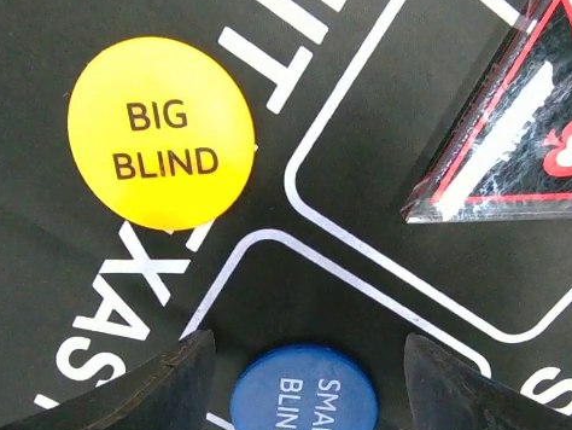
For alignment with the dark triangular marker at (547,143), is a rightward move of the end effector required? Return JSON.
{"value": true}
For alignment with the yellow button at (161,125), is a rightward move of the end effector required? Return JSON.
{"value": false}
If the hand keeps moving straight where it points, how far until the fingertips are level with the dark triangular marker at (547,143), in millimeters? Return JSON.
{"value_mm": 24}
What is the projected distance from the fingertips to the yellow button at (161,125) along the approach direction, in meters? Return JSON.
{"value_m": 0.028}
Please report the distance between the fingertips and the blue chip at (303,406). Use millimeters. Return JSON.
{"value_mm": 23}
